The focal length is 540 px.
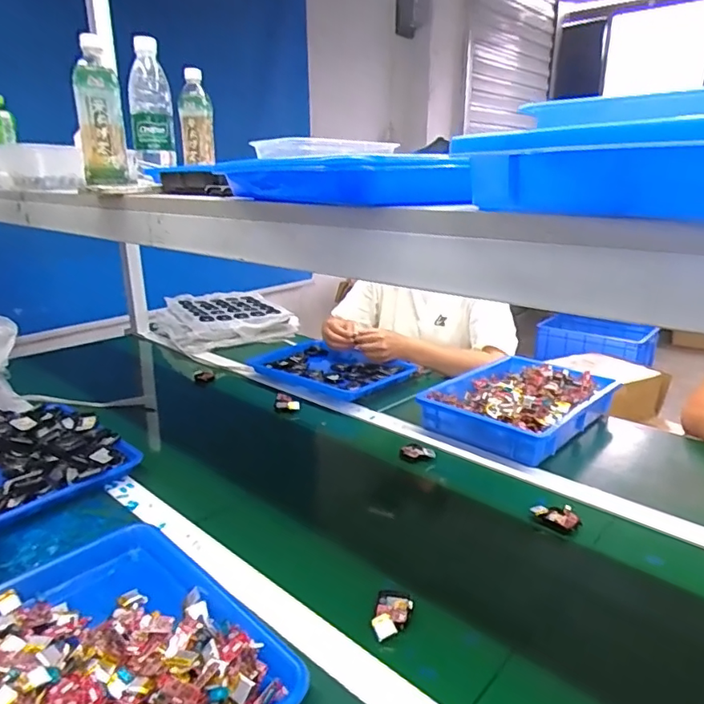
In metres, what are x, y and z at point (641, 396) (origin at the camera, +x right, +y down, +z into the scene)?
(1.241, 0.191, 2.322)

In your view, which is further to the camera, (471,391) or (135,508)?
(471,391)

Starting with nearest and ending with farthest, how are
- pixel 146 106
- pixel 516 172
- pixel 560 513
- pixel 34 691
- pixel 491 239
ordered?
pixel 516 172
pixel 491 239
pixel 34 691
pixel 560 513
pixel 146 106

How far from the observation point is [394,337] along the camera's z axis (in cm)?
117.1

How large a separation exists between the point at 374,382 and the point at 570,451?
373 mm

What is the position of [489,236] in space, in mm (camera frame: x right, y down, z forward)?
(88, -74, 348)

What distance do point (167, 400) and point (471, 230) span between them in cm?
141.2

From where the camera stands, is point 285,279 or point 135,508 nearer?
point 135,508

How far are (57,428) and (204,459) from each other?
0.890m

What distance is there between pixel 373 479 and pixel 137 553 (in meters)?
1.537

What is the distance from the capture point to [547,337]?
9.027ft

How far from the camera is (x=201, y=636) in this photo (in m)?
0.490

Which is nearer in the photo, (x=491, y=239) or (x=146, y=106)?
(x=491, y=239)

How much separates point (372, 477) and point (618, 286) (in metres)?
1.902

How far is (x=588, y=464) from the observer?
35.40 inches

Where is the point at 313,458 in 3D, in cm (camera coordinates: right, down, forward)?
(-14.3, 39.1, 199.1)

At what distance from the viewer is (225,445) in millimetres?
1805

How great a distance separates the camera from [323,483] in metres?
2.088

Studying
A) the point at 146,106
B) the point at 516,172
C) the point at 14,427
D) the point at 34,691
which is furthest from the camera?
the point at 14,427

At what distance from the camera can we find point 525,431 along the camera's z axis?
2.741ft

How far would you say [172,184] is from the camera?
0.635 metres

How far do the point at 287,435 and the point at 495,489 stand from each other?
117.7 cm

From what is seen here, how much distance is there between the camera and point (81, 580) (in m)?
0.608
